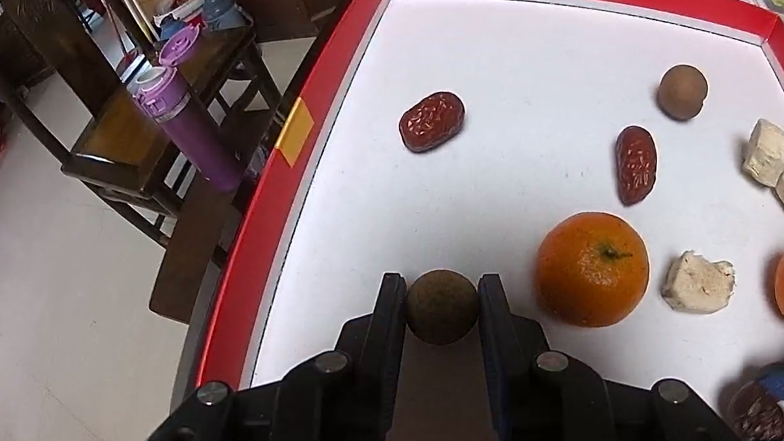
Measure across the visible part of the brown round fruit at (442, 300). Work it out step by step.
True size ~ 2.2 cm
Endpoints: (442, 269), (442, 345)
Size in the image = 345 - 269 = 76 px
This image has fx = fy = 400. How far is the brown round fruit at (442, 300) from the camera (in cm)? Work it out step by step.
Distance = focal length * true size / size in the image = 400 * 2.2 / 76 = 11.6 cm
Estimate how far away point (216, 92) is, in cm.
71.3
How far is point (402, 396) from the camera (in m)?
0.113
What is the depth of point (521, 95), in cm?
17.7
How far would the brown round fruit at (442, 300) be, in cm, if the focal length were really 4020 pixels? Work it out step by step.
Distance = focal length * true size / size in the image = 4020 * 2.2 / 76 = 116.4 cm
